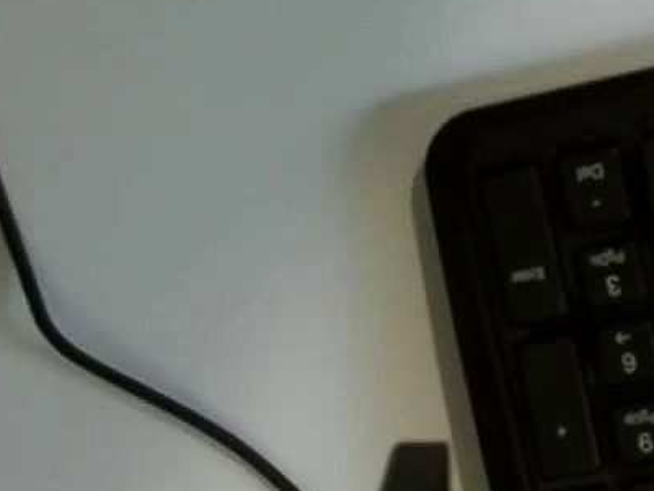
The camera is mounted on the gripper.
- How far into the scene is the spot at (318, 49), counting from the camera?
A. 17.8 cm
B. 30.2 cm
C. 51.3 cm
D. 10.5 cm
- B. 30.2 cm
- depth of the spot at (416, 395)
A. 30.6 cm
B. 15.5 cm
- A. 30.6 cm
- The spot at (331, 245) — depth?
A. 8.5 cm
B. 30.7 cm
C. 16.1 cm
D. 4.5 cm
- B. 30.7 cm
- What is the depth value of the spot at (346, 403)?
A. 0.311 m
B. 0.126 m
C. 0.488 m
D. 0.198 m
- A. 0.311 m
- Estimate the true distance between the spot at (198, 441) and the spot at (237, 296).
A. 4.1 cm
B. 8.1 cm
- A. 4.1 cm
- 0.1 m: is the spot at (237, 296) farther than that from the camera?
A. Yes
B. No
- A. Yes
